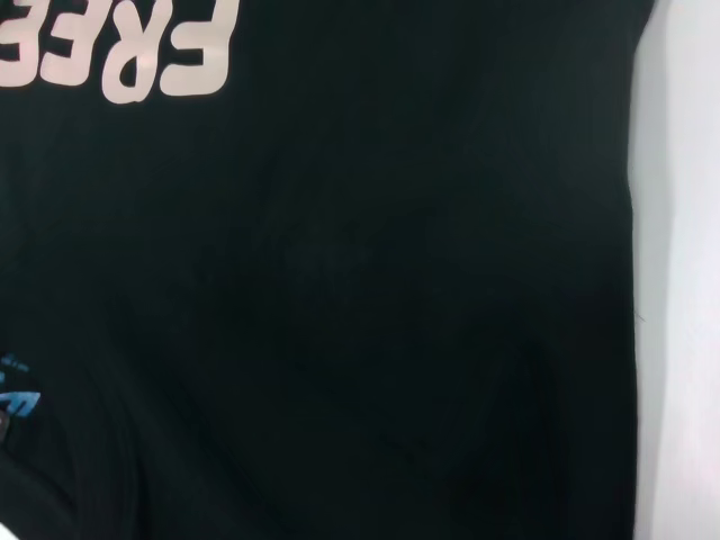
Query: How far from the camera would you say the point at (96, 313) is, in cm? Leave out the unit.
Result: 28.4
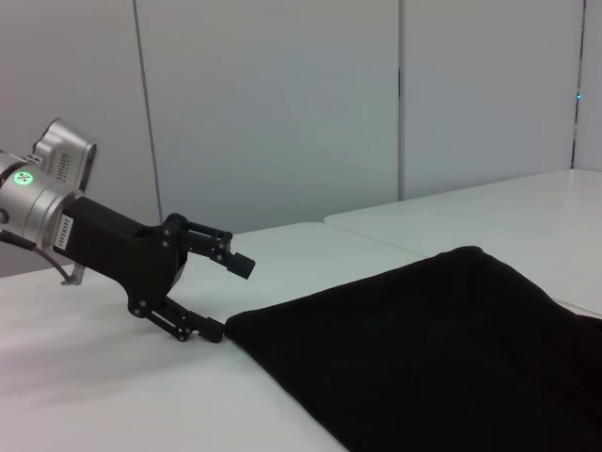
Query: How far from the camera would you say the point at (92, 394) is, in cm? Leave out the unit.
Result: 39.4
